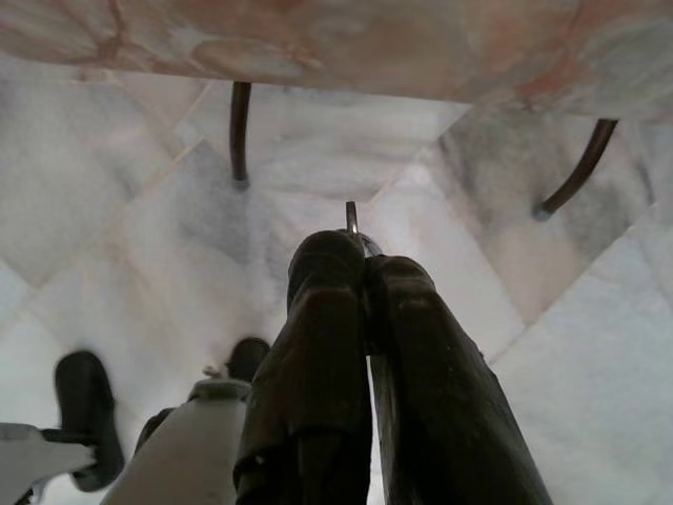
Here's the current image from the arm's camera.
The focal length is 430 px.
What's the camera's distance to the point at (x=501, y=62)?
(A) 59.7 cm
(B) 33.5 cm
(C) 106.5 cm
B

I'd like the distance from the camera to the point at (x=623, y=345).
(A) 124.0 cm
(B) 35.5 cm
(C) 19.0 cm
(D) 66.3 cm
D

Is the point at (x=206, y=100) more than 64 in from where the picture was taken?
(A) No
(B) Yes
A

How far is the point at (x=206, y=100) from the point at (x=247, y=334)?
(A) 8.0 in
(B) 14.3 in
B

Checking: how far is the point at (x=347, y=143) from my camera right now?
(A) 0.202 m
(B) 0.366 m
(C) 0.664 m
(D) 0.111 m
C

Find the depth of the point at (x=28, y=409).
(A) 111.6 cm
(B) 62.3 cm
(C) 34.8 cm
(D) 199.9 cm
B

